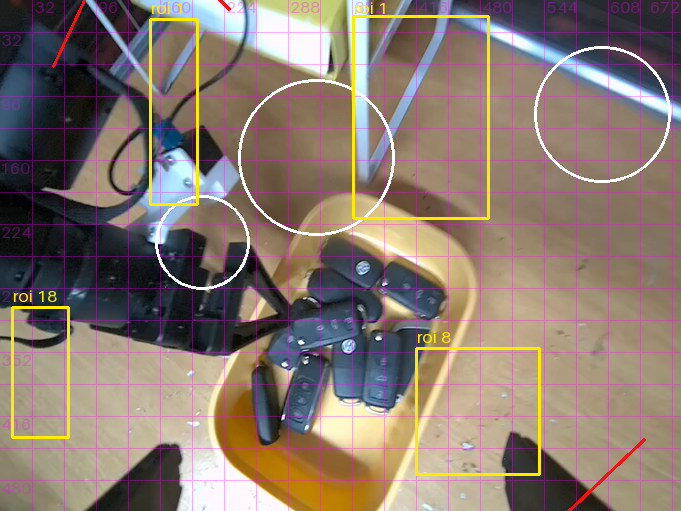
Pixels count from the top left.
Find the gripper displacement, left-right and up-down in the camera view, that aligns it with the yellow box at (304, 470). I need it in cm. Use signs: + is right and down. (-3.0, +21.7)
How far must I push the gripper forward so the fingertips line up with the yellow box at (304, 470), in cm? 14.5
